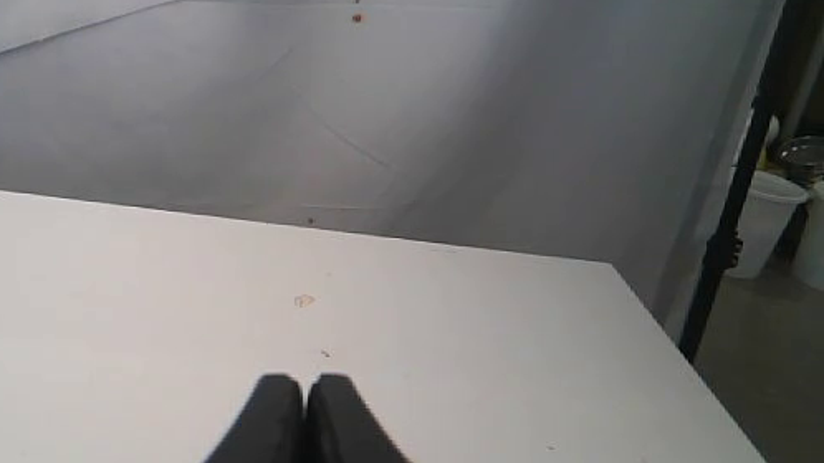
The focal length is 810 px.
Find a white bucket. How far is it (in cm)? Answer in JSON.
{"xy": [775, 197], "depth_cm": 243.0}
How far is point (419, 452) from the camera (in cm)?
46.5
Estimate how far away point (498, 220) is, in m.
1.035
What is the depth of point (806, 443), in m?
1.801
